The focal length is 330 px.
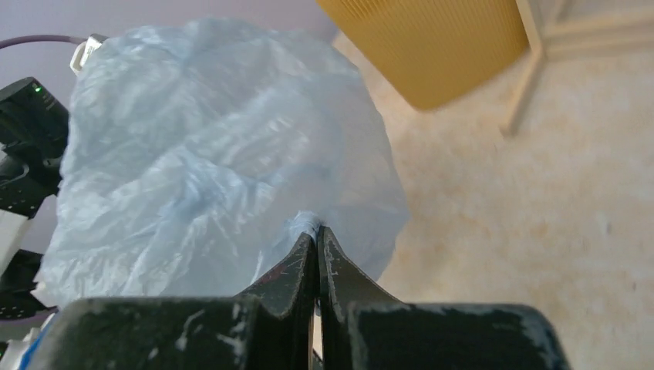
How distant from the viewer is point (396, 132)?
56.7cm

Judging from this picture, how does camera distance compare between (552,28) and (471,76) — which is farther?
(471,76)

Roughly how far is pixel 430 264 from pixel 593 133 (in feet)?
0.765

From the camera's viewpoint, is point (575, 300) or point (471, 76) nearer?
point (575, 300)

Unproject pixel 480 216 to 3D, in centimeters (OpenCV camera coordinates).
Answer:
(18.6, 3.5, 40.3)

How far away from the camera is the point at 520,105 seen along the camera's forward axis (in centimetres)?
42.1

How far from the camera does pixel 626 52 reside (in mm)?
385

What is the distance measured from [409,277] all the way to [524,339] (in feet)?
1.363

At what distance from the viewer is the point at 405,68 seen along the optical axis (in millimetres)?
476

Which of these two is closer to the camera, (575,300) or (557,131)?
(575,300)

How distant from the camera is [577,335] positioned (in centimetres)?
29.3

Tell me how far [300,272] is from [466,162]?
415mm

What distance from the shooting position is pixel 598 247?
314mm

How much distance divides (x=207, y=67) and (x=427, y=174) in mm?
357

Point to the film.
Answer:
(208, 177)

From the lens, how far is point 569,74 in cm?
41.7

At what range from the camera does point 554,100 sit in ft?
1.355

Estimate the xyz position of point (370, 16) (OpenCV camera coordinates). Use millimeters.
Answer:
(53, -207, 403)
